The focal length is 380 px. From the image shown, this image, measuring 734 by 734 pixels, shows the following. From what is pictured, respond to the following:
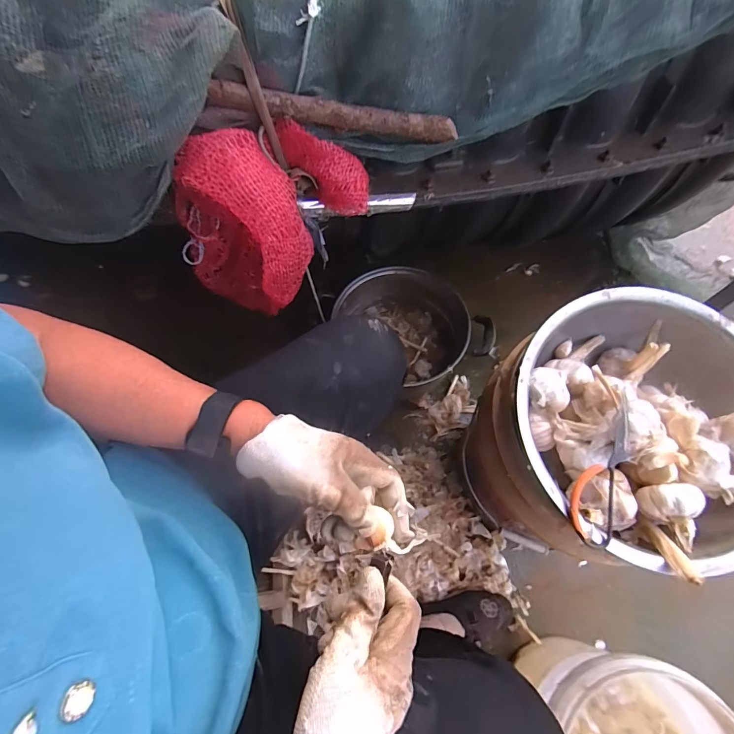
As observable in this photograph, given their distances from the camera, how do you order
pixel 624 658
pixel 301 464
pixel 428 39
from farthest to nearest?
pixel 624 658
pixel 428 39
pixel 301 464

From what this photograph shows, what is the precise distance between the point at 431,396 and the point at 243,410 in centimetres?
59.9

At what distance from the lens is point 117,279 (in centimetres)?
99.4

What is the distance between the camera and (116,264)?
972 millimetres

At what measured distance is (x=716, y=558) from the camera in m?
0.38

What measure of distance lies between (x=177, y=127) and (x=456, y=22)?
0.30 m

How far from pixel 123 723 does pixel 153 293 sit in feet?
3.41

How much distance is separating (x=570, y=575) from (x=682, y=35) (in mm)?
818

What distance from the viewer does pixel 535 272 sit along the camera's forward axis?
1.02m

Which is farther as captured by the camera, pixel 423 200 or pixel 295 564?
pixel 295 564

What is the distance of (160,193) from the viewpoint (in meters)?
0.41

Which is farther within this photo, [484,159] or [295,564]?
[295,564]

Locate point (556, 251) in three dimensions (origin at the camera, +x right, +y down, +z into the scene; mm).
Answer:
(502, -306, 1014)

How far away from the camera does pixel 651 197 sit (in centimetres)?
69.8

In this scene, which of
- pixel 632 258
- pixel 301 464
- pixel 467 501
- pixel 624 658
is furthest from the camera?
pixel 632 258

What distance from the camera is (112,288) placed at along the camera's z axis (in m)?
1.00

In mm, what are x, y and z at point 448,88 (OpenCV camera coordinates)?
(92, -315, 433)

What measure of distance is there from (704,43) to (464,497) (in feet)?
2.39

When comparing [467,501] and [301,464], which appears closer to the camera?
[301,464]

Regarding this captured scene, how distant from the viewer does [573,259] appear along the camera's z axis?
3.282 ft

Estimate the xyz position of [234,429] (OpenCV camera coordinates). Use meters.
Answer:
(-0.108, 0.051, 0.312)

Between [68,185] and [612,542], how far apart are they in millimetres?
635

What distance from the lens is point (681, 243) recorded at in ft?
3.42
